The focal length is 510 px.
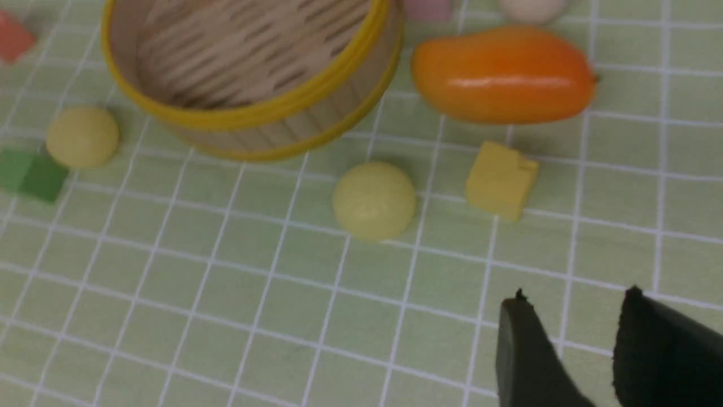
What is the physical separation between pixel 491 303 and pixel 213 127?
0.702 ft

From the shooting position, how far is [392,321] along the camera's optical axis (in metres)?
0.328

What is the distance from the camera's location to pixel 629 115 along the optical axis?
1.126 ft

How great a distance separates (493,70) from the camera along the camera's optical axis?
12.61 inches

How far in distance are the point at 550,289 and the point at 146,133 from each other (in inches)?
13.11

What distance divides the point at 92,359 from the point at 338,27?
0.297m

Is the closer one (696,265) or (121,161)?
(696,265)

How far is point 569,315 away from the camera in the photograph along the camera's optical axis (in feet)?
1.008

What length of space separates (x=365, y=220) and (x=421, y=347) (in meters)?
0.086

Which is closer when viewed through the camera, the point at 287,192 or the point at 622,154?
the point at 622,154

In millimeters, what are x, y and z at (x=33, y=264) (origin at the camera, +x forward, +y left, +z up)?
(401, 264, -40)

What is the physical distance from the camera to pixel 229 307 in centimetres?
35.5

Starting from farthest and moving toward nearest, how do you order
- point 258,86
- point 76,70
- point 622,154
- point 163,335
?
point 76,70, point 258,86, point 163,335, point 622,154

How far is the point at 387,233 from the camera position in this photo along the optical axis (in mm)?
335

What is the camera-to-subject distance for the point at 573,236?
1.059 feet

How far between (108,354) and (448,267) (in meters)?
0.245

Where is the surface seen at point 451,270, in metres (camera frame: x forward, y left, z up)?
(0.331, -0.051, -0.037)

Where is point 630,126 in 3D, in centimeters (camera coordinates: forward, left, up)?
(34.0, -17.0, 5.7)

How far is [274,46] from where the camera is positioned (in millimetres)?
396

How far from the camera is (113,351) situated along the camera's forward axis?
36.2 centimetres

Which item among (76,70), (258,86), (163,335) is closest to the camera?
(163,335)

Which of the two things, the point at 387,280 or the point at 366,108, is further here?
the point at 366,108

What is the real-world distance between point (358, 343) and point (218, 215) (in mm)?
144
